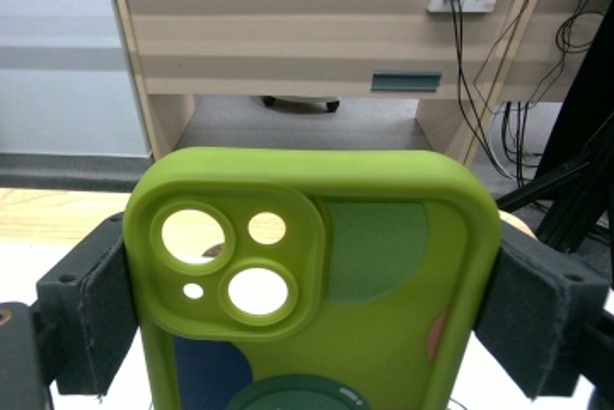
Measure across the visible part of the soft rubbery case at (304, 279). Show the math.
Physical size ~ 7.5 cm
Opposite edges: (132, 279), (486, 279)
Size in the image = 486 - 132 = 354 px
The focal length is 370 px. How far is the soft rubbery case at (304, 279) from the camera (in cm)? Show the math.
Distance = focal length * physical size / size in the image = 370 * 7.5 / 354 = 7.8 cm
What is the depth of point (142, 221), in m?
0.075
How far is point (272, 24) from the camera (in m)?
1.137
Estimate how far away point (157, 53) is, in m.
1.232
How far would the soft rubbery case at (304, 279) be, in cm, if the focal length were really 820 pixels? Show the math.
Distance = focal length * physical size / size in the image = 820 * 7.5 / 354 = 17.4 cm
